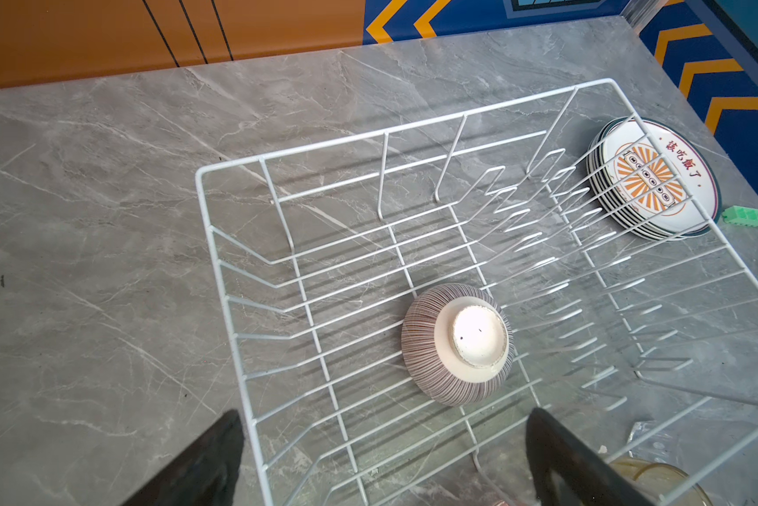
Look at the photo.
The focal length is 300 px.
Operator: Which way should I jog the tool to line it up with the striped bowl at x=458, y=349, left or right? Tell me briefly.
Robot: Easy: right.
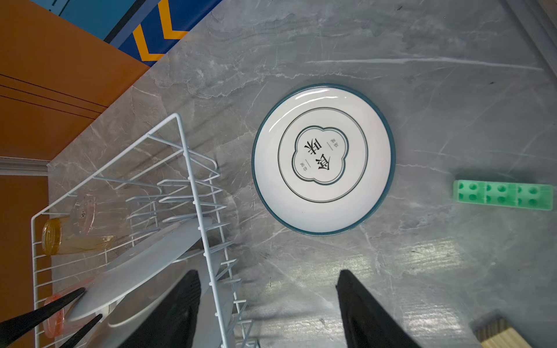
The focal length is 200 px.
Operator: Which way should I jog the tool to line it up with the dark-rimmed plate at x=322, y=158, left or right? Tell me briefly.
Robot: Easy: right.
